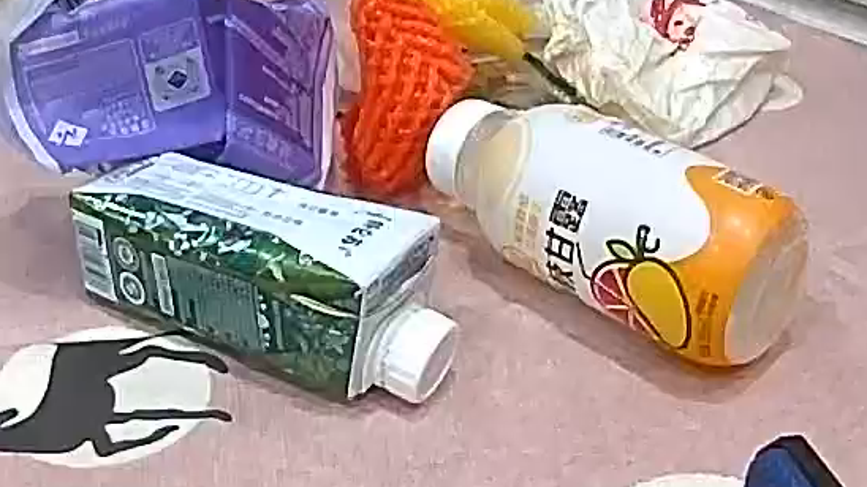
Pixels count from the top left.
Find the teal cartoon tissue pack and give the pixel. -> The camera can't see the teal cartoon tissue pack from here.
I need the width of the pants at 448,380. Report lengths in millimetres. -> This photo doesn't show any pants.
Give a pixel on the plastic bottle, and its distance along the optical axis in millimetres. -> 630,233, 281 mm
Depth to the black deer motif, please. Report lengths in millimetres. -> Approx. 291 mm
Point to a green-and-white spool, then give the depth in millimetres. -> I don't see a green-and-white spool.
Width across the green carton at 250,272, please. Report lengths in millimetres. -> Approx. 55 mm
